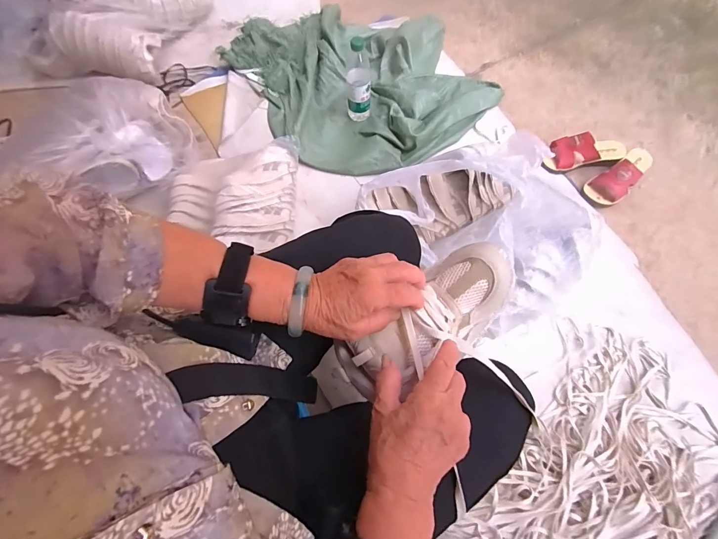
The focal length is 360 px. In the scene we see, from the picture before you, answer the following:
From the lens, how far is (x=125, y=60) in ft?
3.261

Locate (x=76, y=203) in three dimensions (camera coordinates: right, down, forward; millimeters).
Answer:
(-202, -47, 259)

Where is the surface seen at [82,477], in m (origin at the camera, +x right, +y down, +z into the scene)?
(-0.120, 0.090, 0.157)

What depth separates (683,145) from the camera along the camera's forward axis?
3.499 feet

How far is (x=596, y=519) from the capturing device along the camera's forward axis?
2.153 ft

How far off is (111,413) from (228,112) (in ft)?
3.401

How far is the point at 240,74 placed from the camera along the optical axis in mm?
1091

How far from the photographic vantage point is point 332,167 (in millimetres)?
975

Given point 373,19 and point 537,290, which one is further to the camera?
point 373,19

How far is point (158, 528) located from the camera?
17.8cm

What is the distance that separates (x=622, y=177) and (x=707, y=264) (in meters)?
0.302

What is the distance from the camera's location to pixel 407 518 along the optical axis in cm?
26.0

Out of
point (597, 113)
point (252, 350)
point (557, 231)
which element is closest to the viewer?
point (252, 350)

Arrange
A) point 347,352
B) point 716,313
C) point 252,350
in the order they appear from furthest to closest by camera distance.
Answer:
1. point 716,313
2. point 347,352
3. point 252,350

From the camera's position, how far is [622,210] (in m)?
0.946

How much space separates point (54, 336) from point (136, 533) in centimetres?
11.5

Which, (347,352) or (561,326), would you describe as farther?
(561,326)

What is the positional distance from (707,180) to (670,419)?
716 mm

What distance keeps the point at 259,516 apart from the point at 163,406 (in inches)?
4.25

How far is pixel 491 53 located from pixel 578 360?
948 mm

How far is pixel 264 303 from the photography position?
0.313 m

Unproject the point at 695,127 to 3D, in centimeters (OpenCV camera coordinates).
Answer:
(101.2, -42.5, 108.8)
